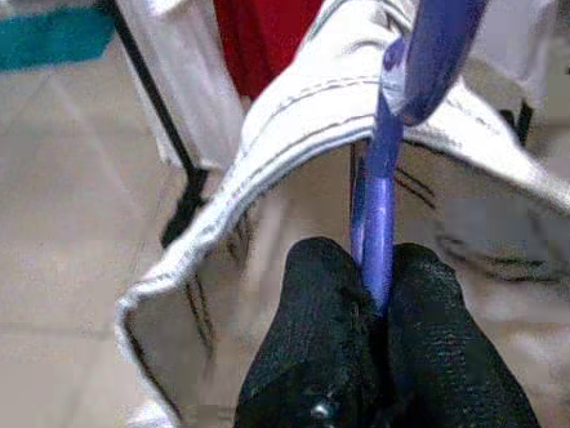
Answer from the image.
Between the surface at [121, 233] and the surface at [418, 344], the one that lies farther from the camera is the surface at [121, 233].
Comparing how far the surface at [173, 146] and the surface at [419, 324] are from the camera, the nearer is the surface at [419, 324].
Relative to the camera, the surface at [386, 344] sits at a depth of seven centimetres.
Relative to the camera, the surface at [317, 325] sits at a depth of seven centimetres.
